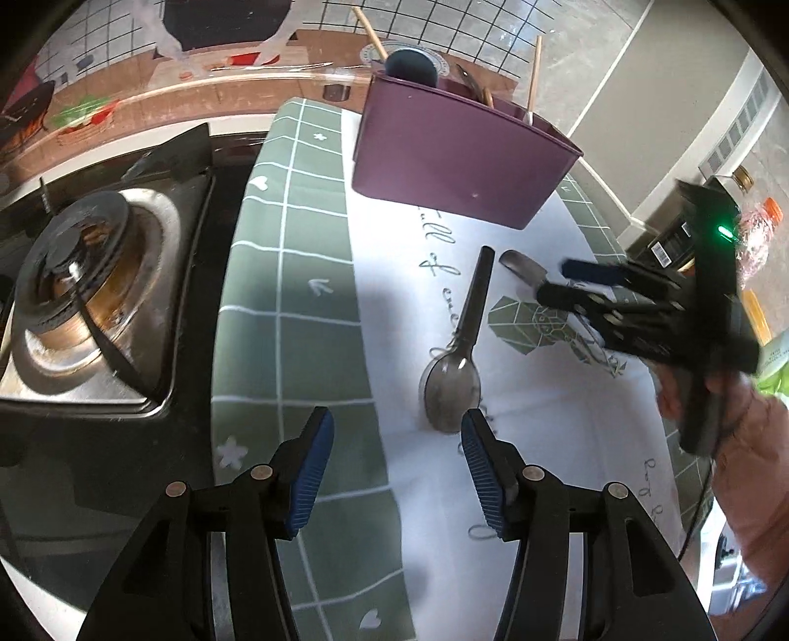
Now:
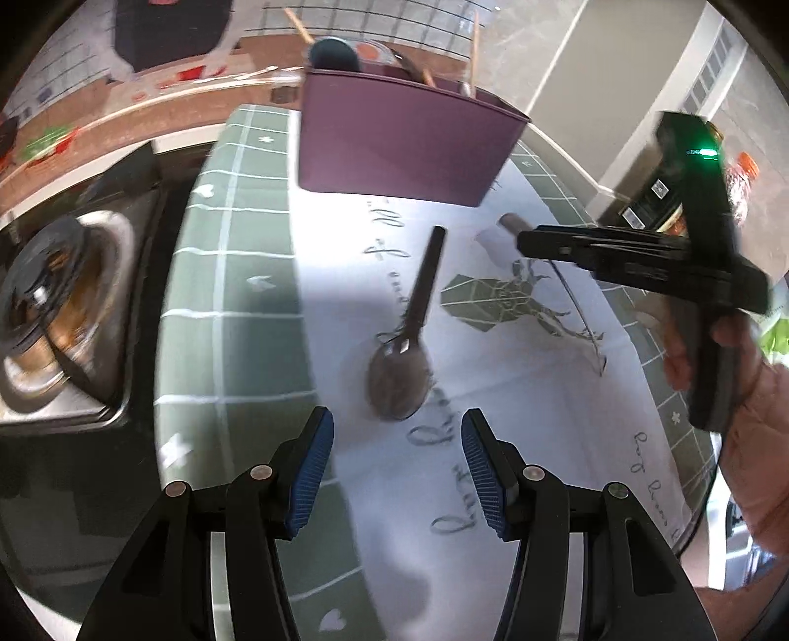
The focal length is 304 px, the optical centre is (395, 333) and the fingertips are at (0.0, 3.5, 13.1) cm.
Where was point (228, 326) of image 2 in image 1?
[284, 326]
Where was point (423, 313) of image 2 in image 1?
[475, 332]
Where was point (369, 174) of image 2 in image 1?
[425, 187]
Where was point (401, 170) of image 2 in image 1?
[456, 187]
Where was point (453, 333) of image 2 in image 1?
[498, 353]
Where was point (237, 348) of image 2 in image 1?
[293, 350]
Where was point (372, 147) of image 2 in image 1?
[432, 161]
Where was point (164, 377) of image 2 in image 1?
[221, 374]
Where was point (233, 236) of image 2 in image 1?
[290, 234]
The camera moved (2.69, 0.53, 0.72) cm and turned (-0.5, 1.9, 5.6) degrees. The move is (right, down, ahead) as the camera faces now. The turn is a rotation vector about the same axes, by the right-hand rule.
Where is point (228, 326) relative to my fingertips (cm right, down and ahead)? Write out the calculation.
Match in image 1: (284, 326)
Lens distortion: too large to triangulate
Depth by eye ≈ 14.4 cm
Right of the camera ≈ -8.9 cm
Down from the camera ≈ -0.4 cm
From the fingertips = (right, down, depth) - fingertips = (-8.9, -0.4, 14.4) - (0.0, 3.5, 13.1) = (-8.9, -3.9, 1.3) cm
Would the fingertips close on that exact spot? no
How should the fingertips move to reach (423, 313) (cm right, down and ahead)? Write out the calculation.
Match in image 1: (475, 332)
Lens distortion: small
Without the rotation = (475, 332) rotated by (0.5, -1.9, -5.6) degrees = (464, 322)
Shift in x = 464 - 423 = 41 px
Pixels from centre = 464 - 395 = 69 px
Depth = (focal length · move right - pixels from centre · move ahead) / shift = (304 · 2.69 - 69 · 0.72) / 41 = (817.76 - 49.68) / 41 = 768.08 / 41 = 18.7 cm
Right of the camera = (x - centre x) · depth / focal length = (423 - 395) · 18.7 / 304 = 1.7 cm
Down from the camera = (y - centre y) · depth / focal length = (313 - 333) · 18.7 / 304 = -1.2 cm
From the fingertips = (right, down, depth) - fingertips = (1.7, -1.2, 18.7) - (0.0, 3.5, 13.1) = (1.7, -4.7, 5.6) cm
Would the fingertips close on that exact spot? no
